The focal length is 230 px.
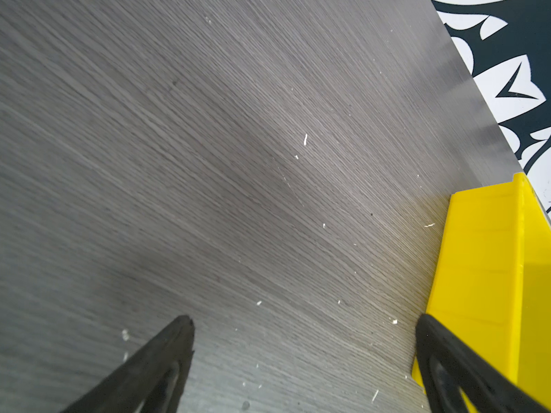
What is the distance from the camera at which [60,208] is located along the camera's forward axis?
113mm

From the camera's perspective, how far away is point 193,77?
15.0 centimetres

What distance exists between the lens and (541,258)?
28.5cm

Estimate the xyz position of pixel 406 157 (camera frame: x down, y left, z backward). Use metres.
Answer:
(-0.053, -0.153, -0.256)

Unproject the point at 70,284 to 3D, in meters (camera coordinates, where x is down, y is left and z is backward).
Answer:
(0.032, 0.089, -0.111)

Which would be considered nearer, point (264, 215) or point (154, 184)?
point (154, 184)

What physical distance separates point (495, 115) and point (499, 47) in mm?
136

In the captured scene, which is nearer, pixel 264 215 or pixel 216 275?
pixel 216 275

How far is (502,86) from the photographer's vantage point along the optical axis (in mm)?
411

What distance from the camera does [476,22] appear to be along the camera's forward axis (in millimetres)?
368

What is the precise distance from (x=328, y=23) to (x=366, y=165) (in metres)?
0.138

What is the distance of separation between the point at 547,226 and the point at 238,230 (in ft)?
1.224

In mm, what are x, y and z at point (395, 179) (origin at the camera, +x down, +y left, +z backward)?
(-27, -131, -239)

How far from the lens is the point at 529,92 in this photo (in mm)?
399

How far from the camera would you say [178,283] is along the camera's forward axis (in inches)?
5.13

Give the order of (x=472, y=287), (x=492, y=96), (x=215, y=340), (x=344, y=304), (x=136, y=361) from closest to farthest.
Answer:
(x=136, y=361)
(x=215, y=340)
(x=344, y=304)
(x=472, y=287)
(x=492, y=96)

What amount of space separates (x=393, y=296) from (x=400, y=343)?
1.58 inches

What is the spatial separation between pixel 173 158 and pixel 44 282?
7.4 cm

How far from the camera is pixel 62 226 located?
0.369 ft

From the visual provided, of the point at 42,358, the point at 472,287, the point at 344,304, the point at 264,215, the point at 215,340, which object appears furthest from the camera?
the point at 472,287

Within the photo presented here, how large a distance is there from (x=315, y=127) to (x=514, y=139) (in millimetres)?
575

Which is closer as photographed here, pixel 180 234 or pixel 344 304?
pixel 180 234

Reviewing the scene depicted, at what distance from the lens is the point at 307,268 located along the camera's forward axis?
0.171 metres
